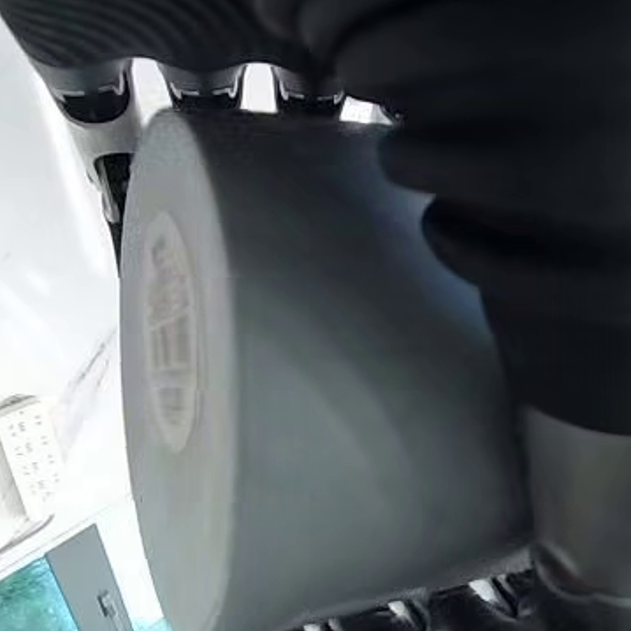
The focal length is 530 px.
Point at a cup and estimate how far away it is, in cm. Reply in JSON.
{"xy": [290, 389], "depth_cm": 7.7}
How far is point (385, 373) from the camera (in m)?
0.081
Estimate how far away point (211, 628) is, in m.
0.082
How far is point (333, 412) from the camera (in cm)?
7.9
